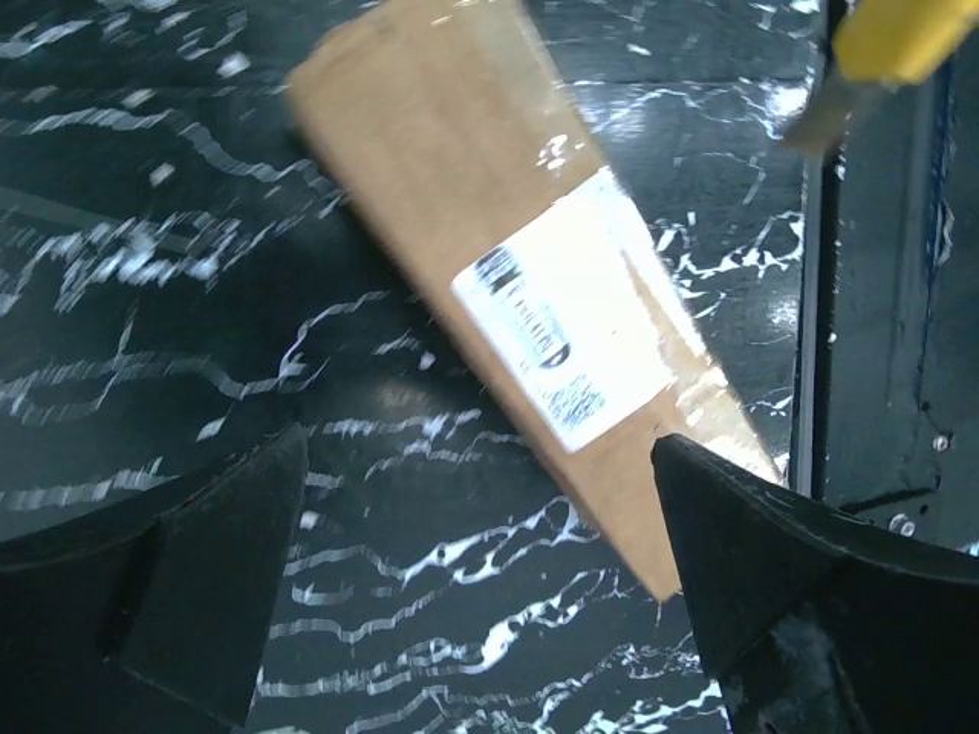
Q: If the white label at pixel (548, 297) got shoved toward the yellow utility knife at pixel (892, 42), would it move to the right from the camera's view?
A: yes
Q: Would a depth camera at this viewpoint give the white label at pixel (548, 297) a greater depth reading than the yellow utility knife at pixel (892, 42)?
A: yes
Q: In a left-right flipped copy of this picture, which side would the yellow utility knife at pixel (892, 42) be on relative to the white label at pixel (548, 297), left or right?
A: left
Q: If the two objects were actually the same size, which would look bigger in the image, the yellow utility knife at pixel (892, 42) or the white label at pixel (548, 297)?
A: the yellow utility knife
